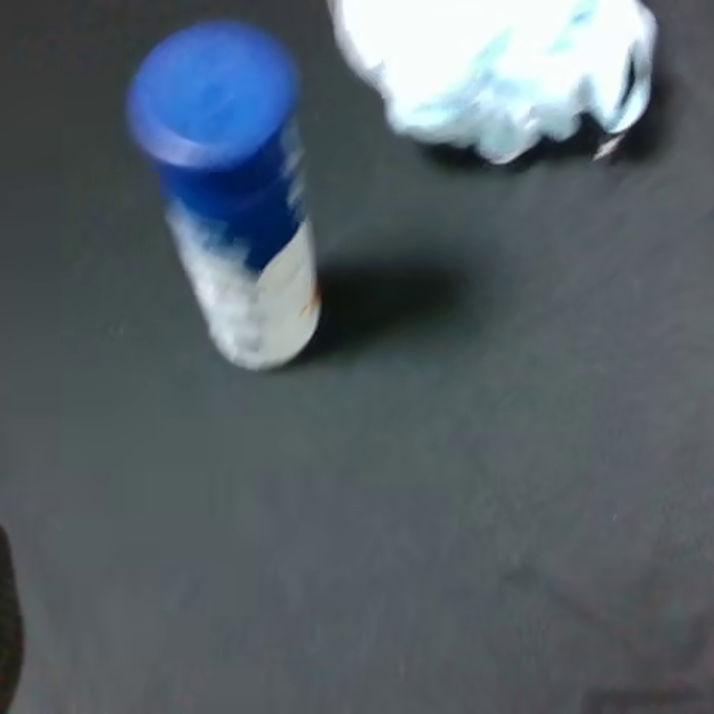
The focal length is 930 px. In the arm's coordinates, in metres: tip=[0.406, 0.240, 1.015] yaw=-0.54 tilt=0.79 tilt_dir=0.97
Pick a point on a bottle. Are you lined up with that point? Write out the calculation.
Bottle: at (230, 190)
Spot straight below the gripper: (328, 685)
Gap right in the picture ≈ -0.037 m
Gap up in the picture ≈ 0.140 m
Picture right, in the arm's axes = (cos(yaw), sin(yaw)) = (cos(-0.54), sin(-0.54)) = (0.858, -0.514)
Picture up, in the arm's axes = (-sin(yaw), cos(yaw)) = (0.514, 0.858)
Move = gap right * picture right + gap up * picture up = -0.037 * (0.858, -0.514) + 0.140 * (0.514, 0.858) = (0.040, 0.139) m
New position = tip + move = (0.406, 0.240) + (0.040, 0.139) = (0.446, 0.379) m
Distance to move = sqrt(0.040^2 + 0.139^2) = 0.145 m
Lined up (within 0.02 m)? 0.145 >= 0.02, so no
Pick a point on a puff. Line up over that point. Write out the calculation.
Puff: at (496, 53)
Spot straight below the gripper: (328, 685)
Gap right in the picture ≈ 0.069 m
Gap up in the picture ≈ 0.256 m
Picture right, in the arm's axes = (cos(yaw), sin(yaw)) = (cos(-0.54), sin(-0.54)) = (0.858, -0.514)
Picture up, in the arm's axes = (-sin(yaw), cos(yaw)) = (0.514, 0.858)
Move = gap right * picture right + gap up * picture up = 0.069 * (0.858, -0.514) + 0.256 * (0.514, 0.858) = (0.191, 0.184) m
New position = tip + move = (0.406, 0.240) + (0.191, 0.184) = (0.597, 0.424) m
Distance to move = sqrt(0.191^2 + 0.184^2) = 0.265 m
Lined up before moving (within 0.02 m)? 0.265 >= 0.02, so no
